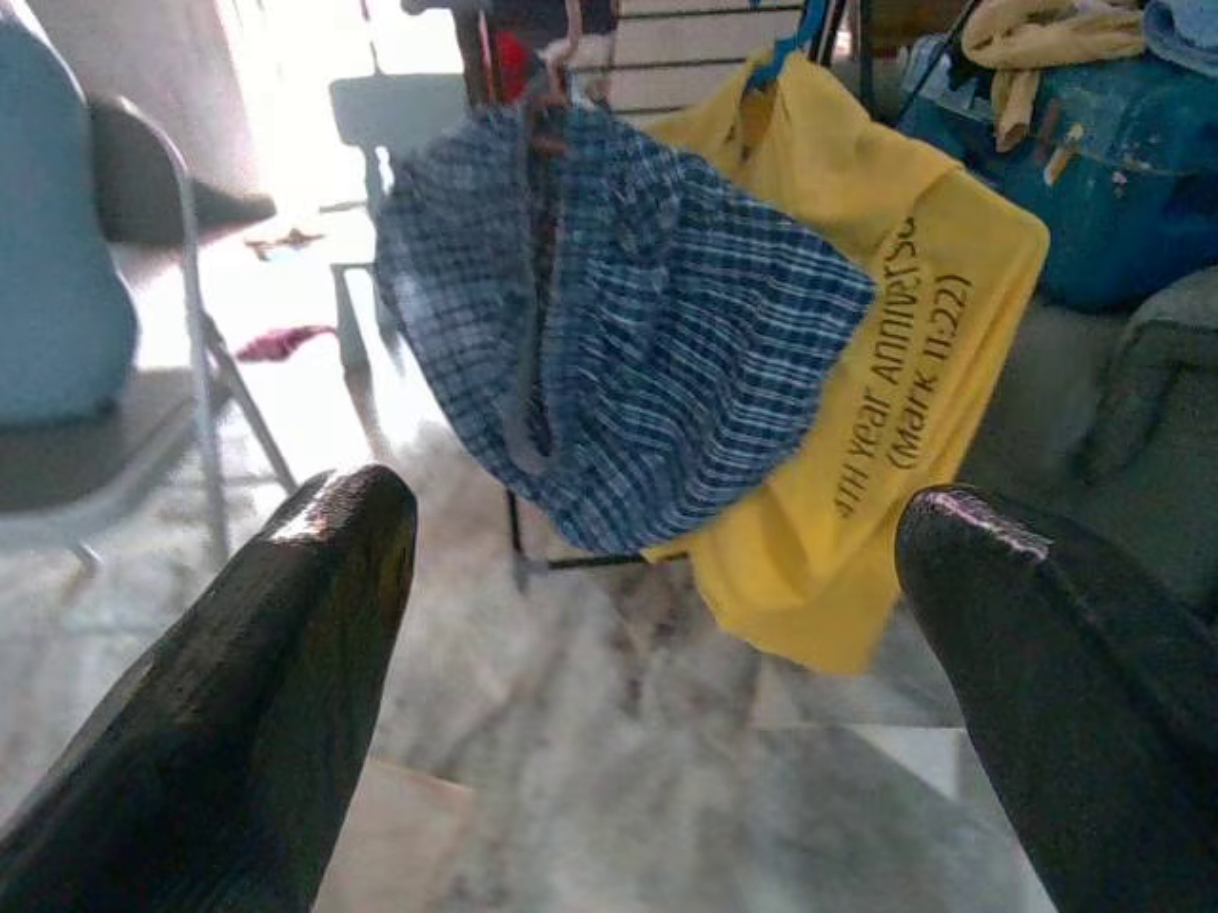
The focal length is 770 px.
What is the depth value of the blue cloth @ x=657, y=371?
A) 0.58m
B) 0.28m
A
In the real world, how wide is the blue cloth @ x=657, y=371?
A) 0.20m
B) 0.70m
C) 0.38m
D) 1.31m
C
